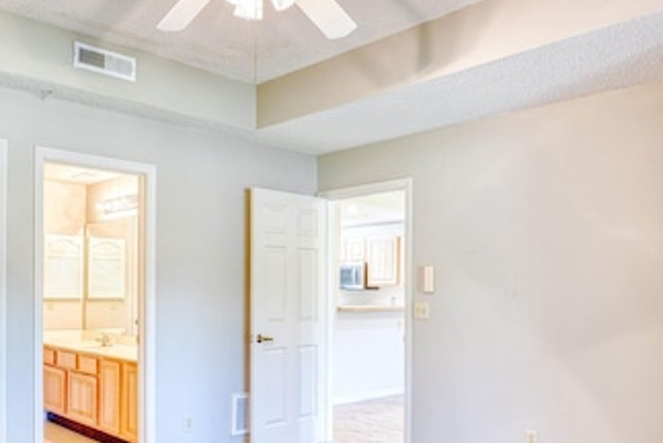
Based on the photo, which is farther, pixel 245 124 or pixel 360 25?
pixel 245 124

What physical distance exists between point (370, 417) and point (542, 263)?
2.89 meters

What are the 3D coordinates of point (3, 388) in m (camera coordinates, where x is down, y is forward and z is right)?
(0.95, 3.46, -1.87)

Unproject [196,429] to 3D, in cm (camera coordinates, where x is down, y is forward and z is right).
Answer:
(147, 443, -96)

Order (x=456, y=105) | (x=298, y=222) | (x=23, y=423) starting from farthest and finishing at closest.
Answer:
(x=298, y=222) > (x=456, y=105) > (x=23, y=423)

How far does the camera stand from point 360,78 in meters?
4.03

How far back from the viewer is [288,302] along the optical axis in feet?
16.5

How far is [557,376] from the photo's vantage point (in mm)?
4076

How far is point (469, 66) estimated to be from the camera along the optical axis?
354 centimetres

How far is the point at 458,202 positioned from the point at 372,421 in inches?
103

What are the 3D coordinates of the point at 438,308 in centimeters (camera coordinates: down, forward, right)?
(62, 464, 73)

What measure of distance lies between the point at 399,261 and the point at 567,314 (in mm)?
4455

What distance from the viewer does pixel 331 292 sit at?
17.6 ft

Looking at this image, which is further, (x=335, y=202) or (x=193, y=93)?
(x=335, y=202)

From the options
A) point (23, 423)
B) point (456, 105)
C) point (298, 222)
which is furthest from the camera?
point (298, 222)

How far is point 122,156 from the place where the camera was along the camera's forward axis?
415 centimetres

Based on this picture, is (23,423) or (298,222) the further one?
(298,222)

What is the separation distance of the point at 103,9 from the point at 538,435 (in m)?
3.52

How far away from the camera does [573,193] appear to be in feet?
13.6

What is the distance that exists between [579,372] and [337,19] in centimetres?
258

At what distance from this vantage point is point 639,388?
377 cm

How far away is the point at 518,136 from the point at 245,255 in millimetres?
2027

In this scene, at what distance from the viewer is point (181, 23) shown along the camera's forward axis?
8.85 ft
